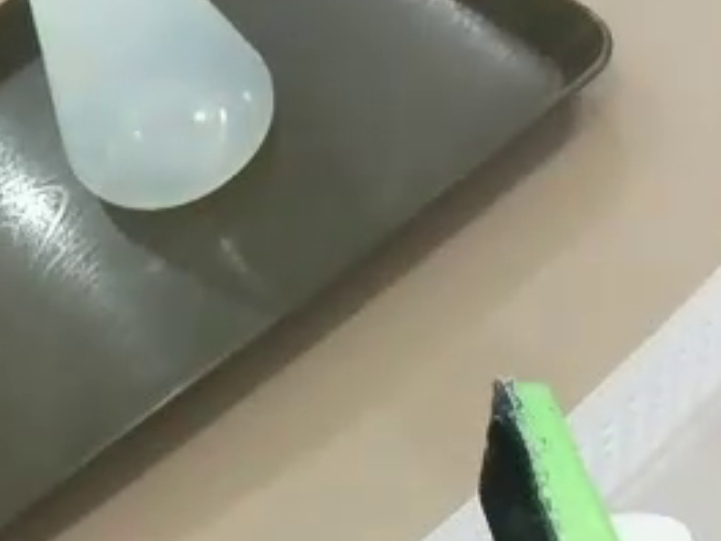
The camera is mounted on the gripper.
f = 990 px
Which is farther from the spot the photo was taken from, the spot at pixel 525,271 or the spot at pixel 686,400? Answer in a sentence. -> It would be the spot at pixel 525,271.
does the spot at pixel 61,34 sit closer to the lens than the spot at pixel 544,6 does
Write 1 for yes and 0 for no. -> 1
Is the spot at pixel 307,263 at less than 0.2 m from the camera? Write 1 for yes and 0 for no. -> 0
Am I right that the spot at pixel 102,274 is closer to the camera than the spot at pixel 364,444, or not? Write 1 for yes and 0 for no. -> 0
